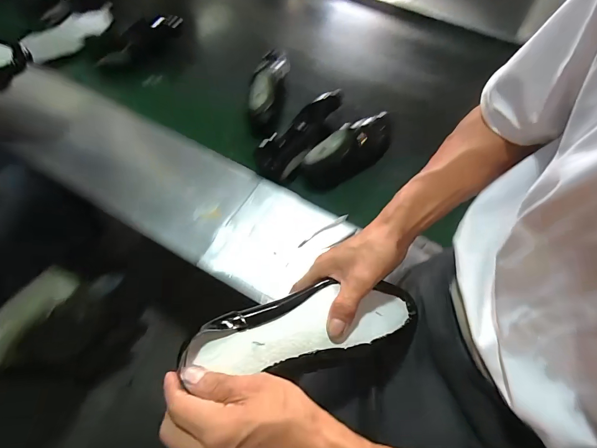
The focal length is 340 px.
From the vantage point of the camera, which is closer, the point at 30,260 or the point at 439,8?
the point at 30,260

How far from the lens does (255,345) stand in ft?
1.089

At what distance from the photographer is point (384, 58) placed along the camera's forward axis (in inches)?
38.17

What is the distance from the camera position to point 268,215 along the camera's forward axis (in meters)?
0.714

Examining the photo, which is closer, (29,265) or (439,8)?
(29,265)

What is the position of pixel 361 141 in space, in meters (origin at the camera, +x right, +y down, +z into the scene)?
(0.145, -0.187, 0.746)

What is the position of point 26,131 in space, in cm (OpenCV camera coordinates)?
(-69.8, -23.9, 93.8)

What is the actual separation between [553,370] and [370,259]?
0.195 metres

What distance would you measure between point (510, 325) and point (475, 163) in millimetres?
181

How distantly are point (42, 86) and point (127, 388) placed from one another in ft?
3.563

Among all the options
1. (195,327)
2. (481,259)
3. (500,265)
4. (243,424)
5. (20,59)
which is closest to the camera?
(243,424)

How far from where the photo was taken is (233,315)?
34.8 cm

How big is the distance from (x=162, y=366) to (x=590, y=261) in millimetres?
1520

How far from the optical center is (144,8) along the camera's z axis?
1.388 meters

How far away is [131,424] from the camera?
52.54 inches

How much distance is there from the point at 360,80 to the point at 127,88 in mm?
707

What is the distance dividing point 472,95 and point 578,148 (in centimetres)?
74.5

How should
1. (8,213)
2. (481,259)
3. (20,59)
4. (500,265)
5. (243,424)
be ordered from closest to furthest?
(243,424), (500,265), (481,259), (20,59), (8,213)

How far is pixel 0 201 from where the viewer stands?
0.850 metres

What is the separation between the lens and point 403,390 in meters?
0.410

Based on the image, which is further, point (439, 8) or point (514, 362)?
point (439, 8)

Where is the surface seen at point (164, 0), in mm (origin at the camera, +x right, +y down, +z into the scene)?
(-519, -877, 1370)

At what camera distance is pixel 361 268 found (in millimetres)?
348
